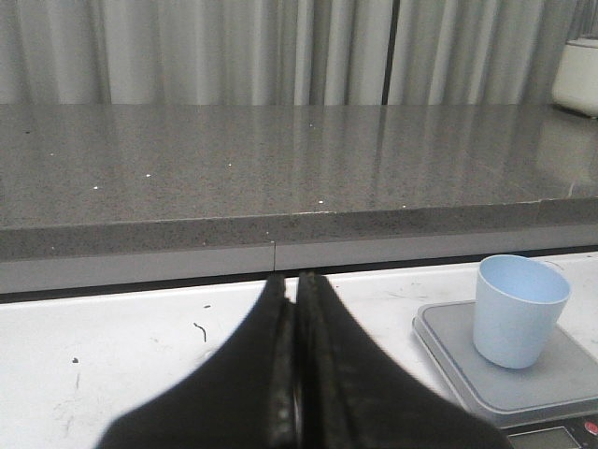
The object referred to as the cup at (518, 301) is roughly 10.1 cm long.
The camera's distance to the cup at (518, 301) comes out to 38.1 cm.
